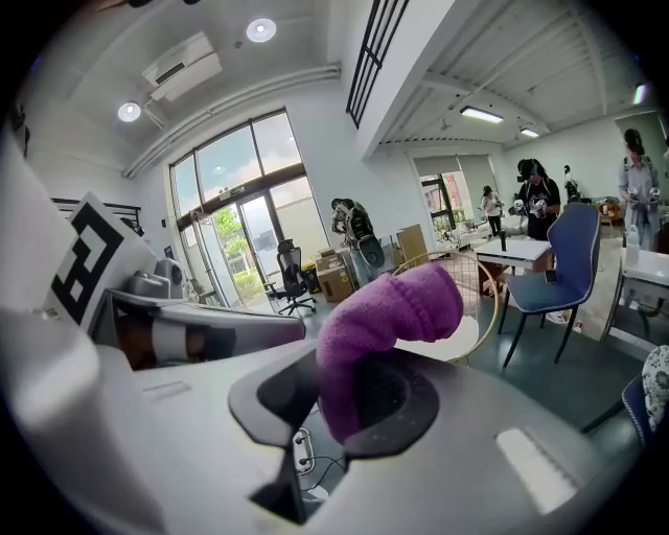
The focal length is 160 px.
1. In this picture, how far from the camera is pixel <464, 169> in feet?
11.0 feet
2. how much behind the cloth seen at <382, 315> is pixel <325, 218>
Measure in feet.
9.8 feet
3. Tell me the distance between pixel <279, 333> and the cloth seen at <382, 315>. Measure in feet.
0.3 feet
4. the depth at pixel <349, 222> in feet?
6.4 feet
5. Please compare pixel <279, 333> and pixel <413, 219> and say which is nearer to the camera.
pixel <279, 333>
